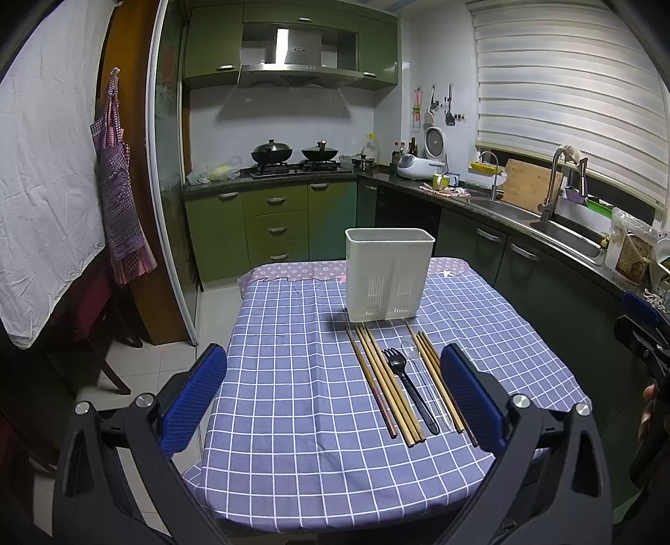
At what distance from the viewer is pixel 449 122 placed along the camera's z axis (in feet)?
5.066

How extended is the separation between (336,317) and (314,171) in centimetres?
165.4

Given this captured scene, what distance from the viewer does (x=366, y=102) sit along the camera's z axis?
2133 mm

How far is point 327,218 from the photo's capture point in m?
1.975

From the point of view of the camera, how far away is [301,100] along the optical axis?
1.917 meters

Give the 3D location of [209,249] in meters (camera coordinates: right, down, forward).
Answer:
(-0.893, -0.182, 1.725)

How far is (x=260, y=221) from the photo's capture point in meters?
1.776

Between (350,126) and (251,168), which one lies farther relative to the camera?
(350,126)

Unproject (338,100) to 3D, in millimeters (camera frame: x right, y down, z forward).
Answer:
(63, -1636, 2034)

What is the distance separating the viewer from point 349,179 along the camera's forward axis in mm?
1879

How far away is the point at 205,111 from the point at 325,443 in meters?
2.347

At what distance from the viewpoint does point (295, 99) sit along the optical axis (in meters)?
1.888

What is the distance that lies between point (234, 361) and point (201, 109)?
2.184 meters

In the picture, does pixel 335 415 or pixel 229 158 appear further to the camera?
pixel 229 158

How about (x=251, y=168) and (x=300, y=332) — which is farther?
(x=251, y=168)

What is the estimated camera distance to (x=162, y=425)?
0.059m

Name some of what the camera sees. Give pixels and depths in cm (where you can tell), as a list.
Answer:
- white slotted utensil holder [388,275]: 42.3 cm
- apron [119,197]: 80.7 cm
- table [293,336]: 43.5 cm
- sink [561,235]
- clear plastic spoon [423,377]

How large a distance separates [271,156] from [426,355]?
1.802 m
